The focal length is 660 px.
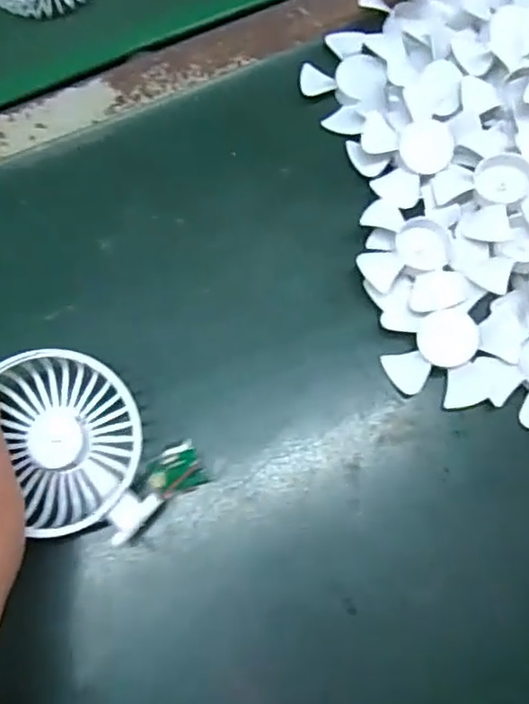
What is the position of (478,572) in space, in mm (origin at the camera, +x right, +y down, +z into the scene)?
(111, 114, 348)

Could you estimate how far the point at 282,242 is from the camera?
0.390 m

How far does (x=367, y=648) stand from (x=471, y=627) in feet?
0.177

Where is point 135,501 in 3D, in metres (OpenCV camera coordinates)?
(-0.065, 0.075, 0.329)

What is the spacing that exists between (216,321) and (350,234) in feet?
0.313

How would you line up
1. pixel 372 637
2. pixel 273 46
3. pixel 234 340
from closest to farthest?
1. pixel 372 637
2. pixel 234 340
3. pixel 273 46

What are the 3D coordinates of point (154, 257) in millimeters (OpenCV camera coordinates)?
(-66, -57, 390)

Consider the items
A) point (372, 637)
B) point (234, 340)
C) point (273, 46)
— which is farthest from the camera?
point (273, 46)

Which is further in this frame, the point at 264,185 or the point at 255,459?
the point at 264,185

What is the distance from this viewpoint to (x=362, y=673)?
0.333 metres

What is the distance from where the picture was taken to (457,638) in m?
0.339

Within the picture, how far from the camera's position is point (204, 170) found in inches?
15.82

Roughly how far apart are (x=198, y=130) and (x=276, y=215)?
0.075 meters

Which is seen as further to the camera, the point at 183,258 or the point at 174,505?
the point at 183,258

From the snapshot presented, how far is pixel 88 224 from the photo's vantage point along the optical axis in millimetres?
391

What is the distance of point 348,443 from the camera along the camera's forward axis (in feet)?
1.188

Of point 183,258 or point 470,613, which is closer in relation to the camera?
point 470,613

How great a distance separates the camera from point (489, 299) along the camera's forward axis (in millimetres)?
365

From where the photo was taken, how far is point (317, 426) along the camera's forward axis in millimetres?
363

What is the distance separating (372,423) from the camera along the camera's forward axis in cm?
36.5

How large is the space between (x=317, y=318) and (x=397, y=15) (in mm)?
197

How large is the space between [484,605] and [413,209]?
0.216 metres

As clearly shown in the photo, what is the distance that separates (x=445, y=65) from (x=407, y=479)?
244 millimetres
